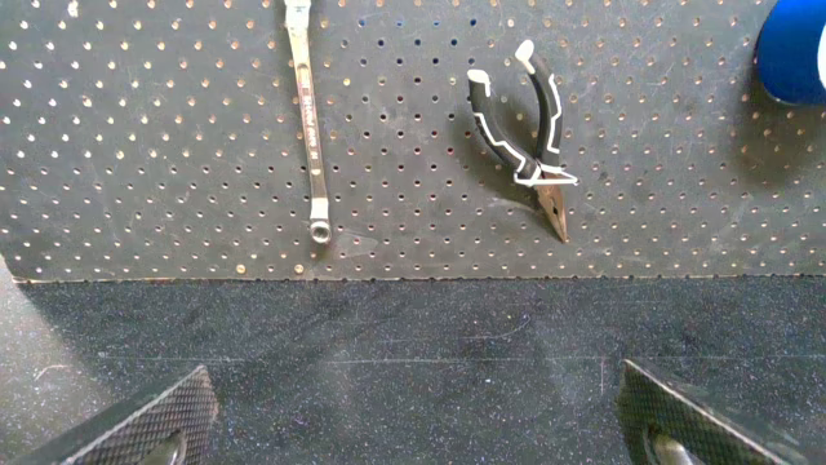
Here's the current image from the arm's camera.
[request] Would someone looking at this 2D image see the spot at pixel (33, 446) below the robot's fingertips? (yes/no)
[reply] Yes.
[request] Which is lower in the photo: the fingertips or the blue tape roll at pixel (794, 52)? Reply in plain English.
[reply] In the photo, the fingertips appear lower than the blue tape roll at pixel (794, 52).
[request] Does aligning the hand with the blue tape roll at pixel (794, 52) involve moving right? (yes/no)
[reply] yes
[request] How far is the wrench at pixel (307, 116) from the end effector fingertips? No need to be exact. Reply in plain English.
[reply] Right now, the wrench at pixel (307, 116) is 26 centimetres from the gripper tips.
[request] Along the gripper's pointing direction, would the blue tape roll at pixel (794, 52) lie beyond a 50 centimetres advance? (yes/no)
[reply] no
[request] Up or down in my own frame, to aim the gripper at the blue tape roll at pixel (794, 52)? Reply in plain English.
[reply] In the gripper's own frame, pointing straight at the blue tape roll at pixel (794, 52) requires the gripper to move up.
